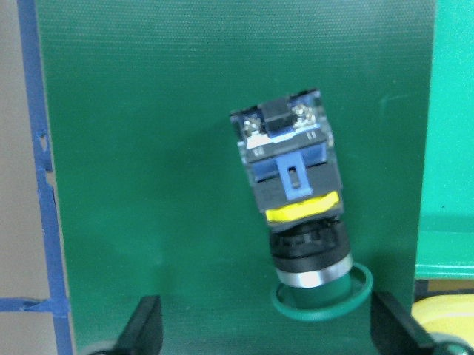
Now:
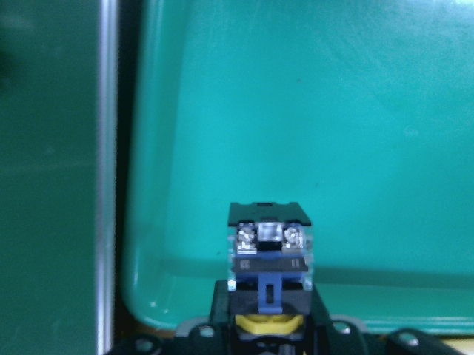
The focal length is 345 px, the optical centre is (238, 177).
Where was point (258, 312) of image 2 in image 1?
moved
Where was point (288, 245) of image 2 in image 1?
moved
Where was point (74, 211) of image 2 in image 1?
[402, 144]
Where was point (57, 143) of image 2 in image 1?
[392, 76]
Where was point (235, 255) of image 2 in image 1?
moved
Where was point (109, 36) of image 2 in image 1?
out of view
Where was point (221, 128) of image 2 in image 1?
[450, 77]
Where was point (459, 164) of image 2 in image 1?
out of view
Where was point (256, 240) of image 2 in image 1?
moved
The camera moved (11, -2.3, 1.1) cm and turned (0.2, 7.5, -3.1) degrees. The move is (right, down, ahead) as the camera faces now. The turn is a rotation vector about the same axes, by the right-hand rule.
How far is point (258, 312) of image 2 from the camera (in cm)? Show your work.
Same point in image 1: it moved, so can't triangulate
Depth by eye ≈ 11.6 cm
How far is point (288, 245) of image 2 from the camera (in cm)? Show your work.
Same point in image 1: it moved, so can't triangulate
Depth by eye ≈ 12.5 cm
